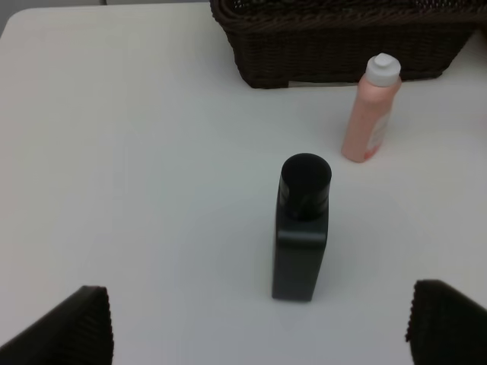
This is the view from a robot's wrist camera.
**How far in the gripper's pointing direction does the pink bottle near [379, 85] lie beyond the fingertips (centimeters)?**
28.2

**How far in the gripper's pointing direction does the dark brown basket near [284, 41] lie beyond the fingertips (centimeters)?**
38.7

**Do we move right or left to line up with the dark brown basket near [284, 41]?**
right

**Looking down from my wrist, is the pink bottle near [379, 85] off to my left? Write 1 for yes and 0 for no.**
0

